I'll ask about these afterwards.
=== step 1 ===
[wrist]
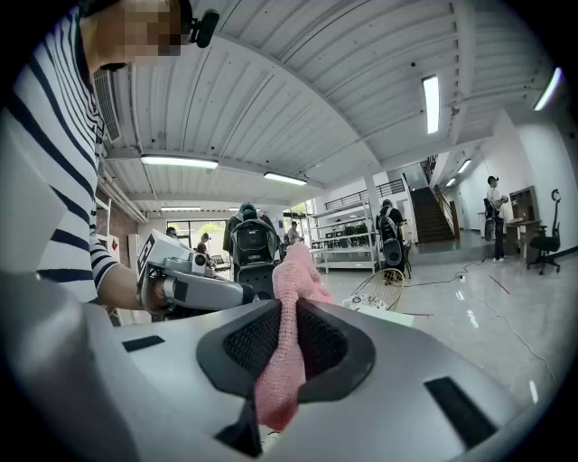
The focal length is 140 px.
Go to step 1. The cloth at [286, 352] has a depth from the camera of 0.1 m.
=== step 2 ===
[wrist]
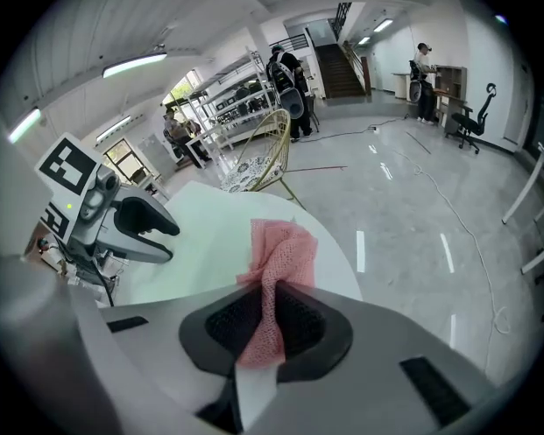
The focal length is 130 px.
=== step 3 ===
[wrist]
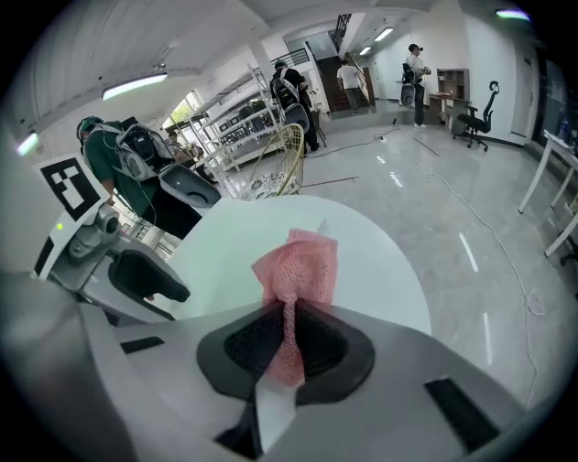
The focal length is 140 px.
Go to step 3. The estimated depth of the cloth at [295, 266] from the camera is 0.1 m.
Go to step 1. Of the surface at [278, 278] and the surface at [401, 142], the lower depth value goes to the surface at [278, 278].
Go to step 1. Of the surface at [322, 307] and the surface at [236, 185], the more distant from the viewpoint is the surface at [236, 185].
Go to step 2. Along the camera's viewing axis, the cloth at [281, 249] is 0.1 m out.
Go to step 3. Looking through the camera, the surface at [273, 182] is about 0.8 m away.
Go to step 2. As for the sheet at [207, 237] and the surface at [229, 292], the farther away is the sheet at [207, 237].
